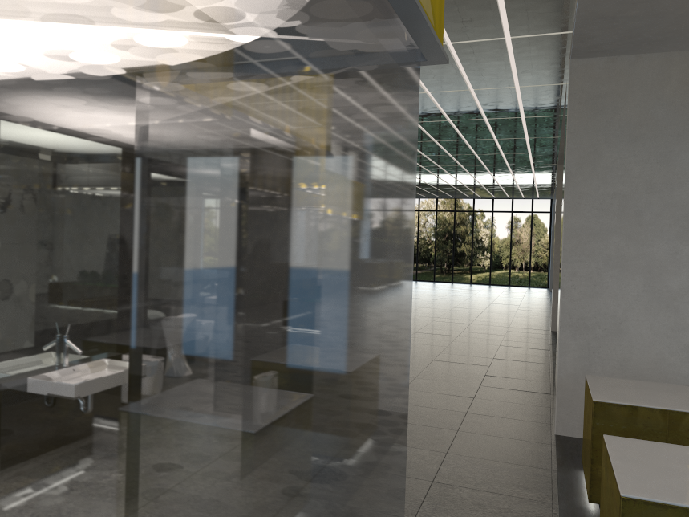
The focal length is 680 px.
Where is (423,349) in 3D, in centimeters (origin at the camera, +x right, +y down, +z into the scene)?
(191, 229, 1810)

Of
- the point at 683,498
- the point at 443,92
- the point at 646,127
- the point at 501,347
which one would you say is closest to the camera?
the point at 683,498

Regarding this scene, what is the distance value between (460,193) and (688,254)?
1376 inches

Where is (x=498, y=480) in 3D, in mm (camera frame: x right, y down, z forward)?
(1700, 2530, 8376)

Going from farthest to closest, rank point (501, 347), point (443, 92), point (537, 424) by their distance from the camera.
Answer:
point (501, 347) → point (443, 92) → point (537, 424)

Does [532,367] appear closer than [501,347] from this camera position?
Yes

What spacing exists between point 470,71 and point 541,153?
12.7 m

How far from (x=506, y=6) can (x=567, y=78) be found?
2.20 m

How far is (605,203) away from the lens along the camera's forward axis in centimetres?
1048

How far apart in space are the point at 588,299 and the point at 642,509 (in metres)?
6.12

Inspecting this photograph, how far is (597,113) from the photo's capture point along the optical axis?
10.5m

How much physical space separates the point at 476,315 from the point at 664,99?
17873 mm

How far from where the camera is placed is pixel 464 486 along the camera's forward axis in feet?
26.4

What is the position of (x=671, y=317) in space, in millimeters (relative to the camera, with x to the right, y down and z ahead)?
(4292, 785, 10302)

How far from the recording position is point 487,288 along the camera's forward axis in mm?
45642

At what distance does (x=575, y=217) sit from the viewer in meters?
10.6

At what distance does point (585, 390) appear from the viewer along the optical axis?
8.89m

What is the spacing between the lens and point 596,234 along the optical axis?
10514mm

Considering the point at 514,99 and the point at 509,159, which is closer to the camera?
the point at 514,99

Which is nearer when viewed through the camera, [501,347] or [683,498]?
[683,498]

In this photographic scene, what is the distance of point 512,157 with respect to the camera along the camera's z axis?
87.1 feet

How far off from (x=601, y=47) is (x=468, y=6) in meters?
1.83

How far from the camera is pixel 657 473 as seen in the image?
5.25m
